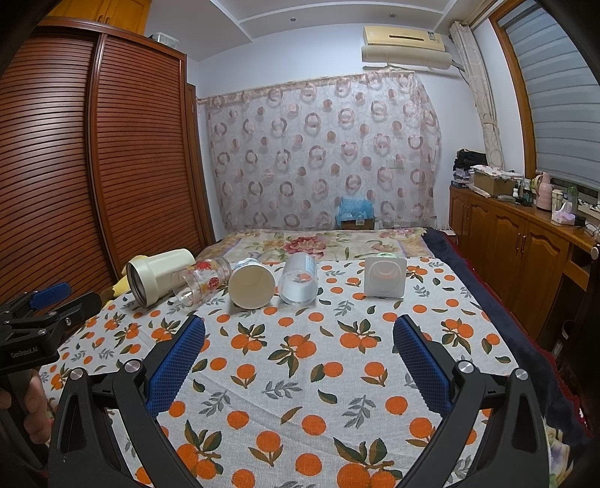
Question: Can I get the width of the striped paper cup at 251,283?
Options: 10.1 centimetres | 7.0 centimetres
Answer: 7.0 centimetres

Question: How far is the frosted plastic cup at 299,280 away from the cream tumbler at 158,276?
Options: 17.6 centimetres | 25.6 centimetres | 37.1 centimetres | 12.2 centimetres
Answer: 25.6 centimetres

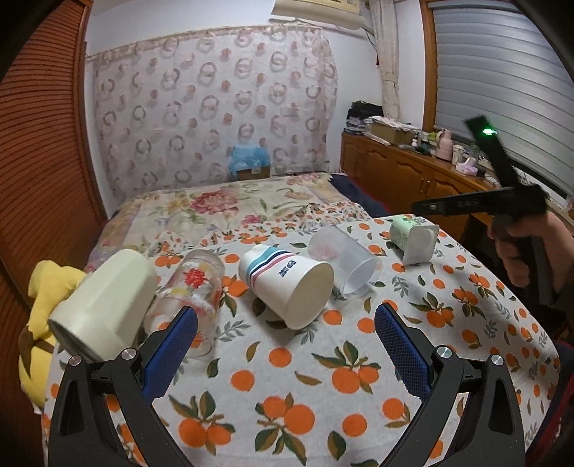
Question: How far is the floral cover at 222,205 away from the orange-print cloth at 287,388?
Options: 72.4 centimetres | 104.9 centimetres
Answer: 104.9 centimetres

